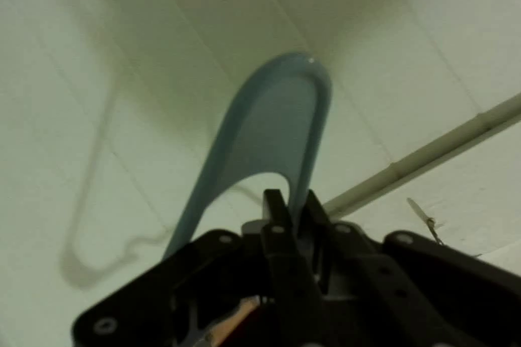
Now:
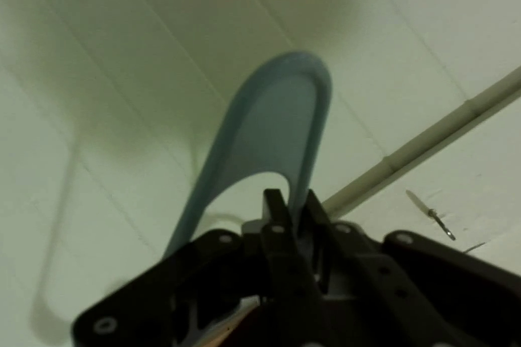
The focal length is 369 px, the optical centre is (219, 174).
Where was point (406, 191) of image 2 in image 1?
[407, 199]
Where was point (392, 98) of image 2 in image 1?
[403, 106]
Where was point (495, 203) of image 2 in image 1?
[496, 218]
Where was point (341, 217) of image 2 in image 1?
[341, 218]
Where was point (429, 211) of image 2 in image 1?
[428, 219]
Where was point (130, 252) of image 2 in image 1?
[149, 232]
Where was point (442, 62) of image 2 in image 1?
[457, 73]
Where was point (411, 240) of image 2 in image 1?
on the gripper
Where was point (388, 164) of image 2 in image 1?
[394, 170]
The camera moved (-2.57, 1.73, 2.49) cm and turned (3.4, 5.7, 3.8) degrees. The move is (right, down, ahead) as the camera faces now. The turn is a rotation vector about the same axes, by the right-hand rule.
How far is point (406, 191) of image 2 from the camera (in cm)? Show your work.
Match in image 1: (407, 199)
Lens distortion: small
Corrected for the turn = (407, 199) rotated by (-3.4, -5.7, -3.8) degrees = (365, 209)
Disparity in x = 365 − 406 = -41 px
Pixels from centre = 365 − 219 = 146 px
Depth = (focal length × move right − pixels from centre × move ahead) ÷ disparity = (369 × (-2.57) − 146 × 2.49) ÷ (-41) = (-948.33 − 363.54) ÷ (-41) = -1311.87 ÷ (-41) = 32.0 cm
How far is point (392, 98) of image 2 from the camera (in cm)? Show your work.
Match in image 1: (403, 106)
Lens distortion: small
Corrected for the turn = (403, 106) rotated by (-3.4, -5.7, -3.8) degrees = (354, 121)
Disparity in x = 354 − 392 = -38 px
Pixels from centre = 354 − 219 = 135 px
Depth = (focal length × move right − pixels from centre × move ahead) ÷ disparity = (369 × (-2.57) − 135 × 2.49) ÷ (-38) = (-948.33 − 336.15) ÷ (-38) = -1284.48 ÷ (-38) = 33.8 cm
